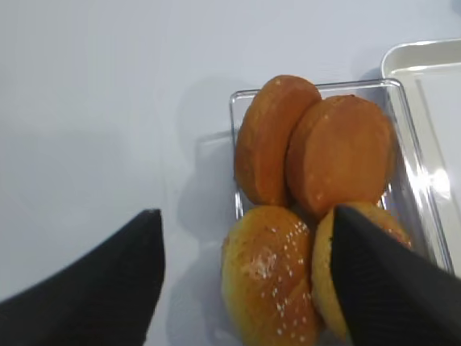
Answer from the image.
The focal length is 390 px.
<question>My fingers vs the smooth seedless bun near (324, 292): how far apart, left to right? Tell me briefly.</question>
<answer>0.047m right.</answer>
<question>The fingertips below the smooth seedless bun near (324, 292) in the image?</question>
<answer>No.</answer>
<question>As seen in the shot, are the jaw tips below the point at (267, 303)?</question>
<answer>No.</answer>
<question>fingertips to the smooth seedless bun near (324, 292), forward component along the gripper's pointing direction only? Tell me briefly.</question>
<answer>Close to 0.086m.</answer>
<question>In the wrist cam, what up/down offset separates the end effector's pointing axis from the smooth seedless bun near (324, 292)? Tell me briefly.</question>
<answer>0.088m down in the tool frame.</answer>
